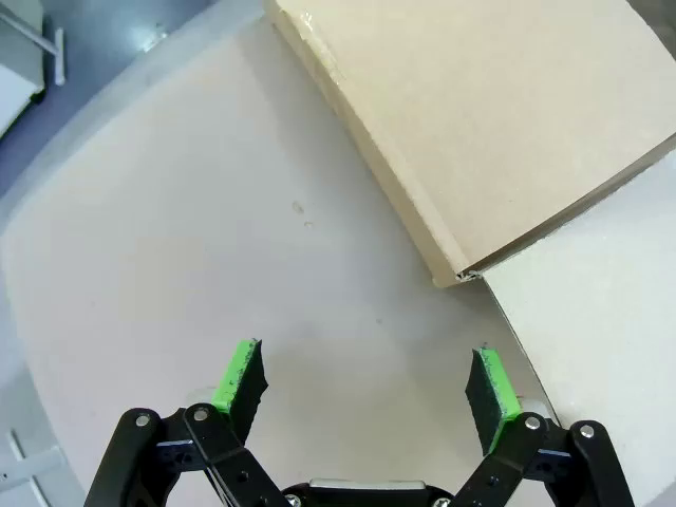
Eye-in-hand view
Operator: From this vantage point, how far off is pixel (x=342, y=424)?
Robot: 23.6 centimetres
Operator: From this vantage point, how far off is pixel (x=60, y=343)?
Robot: 28.1 centimetres
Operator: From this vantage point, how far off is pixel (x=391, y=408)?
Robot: 23.2 centimetres
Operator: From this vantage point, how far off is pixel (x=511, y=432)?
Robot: 8.9 centimetres
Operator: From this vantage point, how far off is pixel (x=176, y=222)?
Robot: 26.9 centimetres
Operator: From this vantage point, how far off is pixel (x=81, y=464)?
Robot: 26.8 centimetres
